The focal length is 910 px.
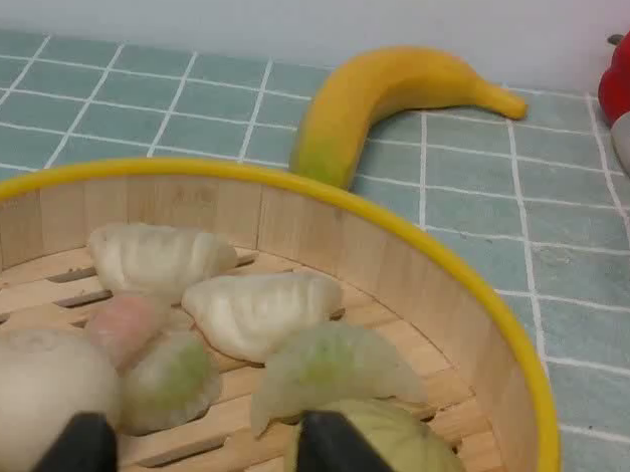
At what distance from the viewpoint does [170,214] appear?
36.5 centimetres

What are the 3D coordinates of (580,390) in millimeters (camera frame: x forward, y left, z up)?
(364, -100, -59)

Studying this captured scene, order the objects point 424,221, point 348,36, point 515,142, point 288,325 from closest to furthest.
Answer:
point 288,325 < point 424,221 < point 515,142 < point 348,36

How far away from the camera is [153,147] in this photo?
1.543 ft

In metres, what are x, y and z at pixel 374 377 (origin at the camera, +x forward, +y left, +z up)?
(0.312, -0.020, -0.048)

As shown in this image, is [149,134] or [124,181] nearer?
[124,181]

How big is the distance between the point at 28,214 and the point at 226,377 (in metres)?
0.101

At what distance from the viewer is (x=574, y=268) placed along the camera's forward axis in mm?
427

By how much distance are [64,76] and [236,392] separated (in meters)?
0.280

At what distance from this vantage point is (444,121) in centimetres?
52.4

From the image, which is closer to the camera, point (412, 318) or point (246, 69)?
point (412, 318)

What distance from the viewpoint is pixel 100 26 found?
0.563 m

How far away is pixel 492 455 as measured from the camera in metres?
0.303

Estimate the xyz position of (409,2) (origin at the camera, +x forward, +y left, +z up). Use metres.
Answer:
(0.543, -0.054, 0.136)

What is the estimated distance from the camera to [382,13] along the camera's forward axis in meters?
0.548

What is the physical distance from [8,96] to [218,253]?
0.211 meters

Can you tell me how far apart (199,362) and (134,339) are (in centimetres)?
2.5

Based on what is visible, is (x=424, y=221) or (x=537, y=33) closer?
(x=424, y=221)

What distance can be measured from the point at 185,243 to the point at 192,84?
0.203 meters

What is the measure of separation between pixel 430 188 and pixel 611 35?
16.3cm

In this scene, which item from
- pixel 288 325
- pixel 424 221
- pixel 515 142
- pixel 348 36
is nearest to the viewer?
pixel 288 325

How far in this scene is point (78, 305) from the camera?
344 millimetres

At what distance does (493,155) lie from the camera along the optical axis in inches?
19.67
